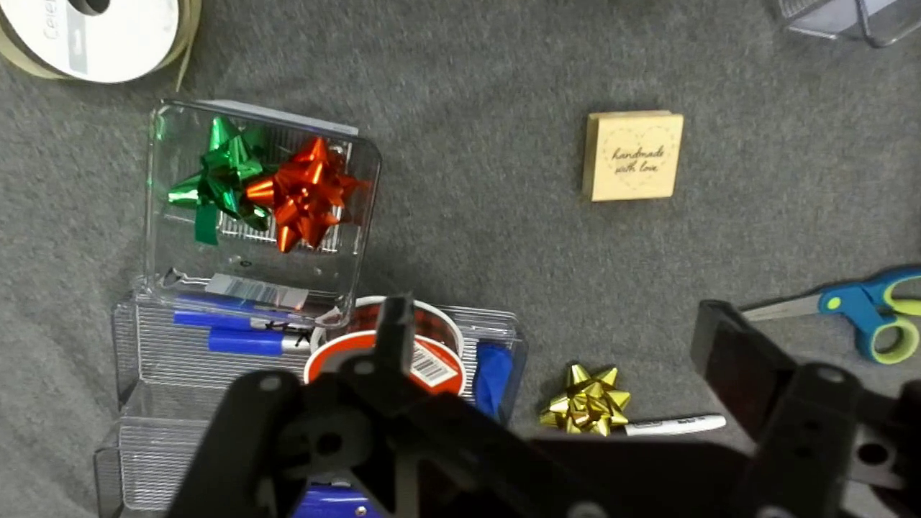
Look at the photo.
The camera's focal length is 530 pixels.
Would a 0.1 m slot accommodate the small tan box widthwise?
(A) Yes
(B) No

A

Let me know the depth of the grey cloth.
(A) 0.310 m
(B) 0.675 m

A

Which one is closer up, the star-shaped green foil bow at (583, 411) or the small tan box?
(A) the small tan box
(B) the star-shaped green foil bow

A

